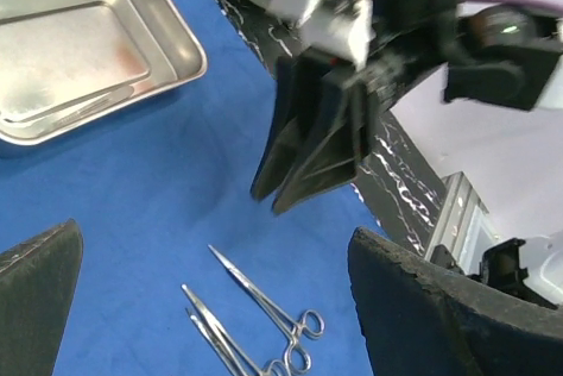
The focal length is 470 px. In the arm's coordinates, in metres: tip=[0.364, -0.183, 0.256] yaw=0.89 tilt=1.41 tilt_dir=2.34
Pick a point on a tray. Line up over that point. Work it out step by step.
Tray: pixel (52, 38)
Going straight down, the gripper lands at: (9, 336)
Error right in the picture ≈ -0.018 m (measured in the arm's xy plane; from this camera angle, the point appears right of the landing spot)
Error up in the picture ≈ 0.262 m
Picture right, in the arm's axes = (cos(yaw), sin(yaw)) = (cos(0.89), sin(0.89)) = (0.629, 0.777)
Picture up, in the arm's axes = (-sin(yaw), cos(yaw)) = (-0.777, 0.629)
Move = error right × picture right + error up × picture up = -0.018 × (0.629, 0.777) + 0.262 × (-0.777, 0.629) = (-0.215, 0.151) m
New position = tip + move = (0.364, -0.183) + (-0.215, 0.151) = (0.149, -0.032) m
Distance to move = √((-0.215)² + 0.151²) = 0.263 m
Lined up already (within 0.02 m)? 0.263 ≥ 0.02, so no
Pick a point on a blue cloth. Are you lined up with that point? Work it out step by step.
Blue cloth: pixel (152, 180)
Going straight down, the gripper lands at: (9, 336)
Error right in the picture ≈ 0.097 m
Error up in the picture ≈ 0.151 m
Picture right, in the arm's axes = (cos(yaw), sin(yaw)) = (cos(0.89), sin(0.89)) = (0.629, 0.777)
Picture up, in the arm's axes = (-sin(yaw), cos(yaw)) = (-0.777, 0.629)
Move = error right × picture right + error up × picture up = 0.097 × (0.629, 0.777) + 0.151 × (-0.777, 0.629) = (-0.056, 0.170) m
New position = tip + move = (0.364, -0.183) + (-0.056, 0.170) = (0.308, -0.013) m
Distance to move = √((-0.056)² + 0.170²) = 0.179 m
Lined up (within 0.02 m)? 0.179 ≥ 0.02, so no
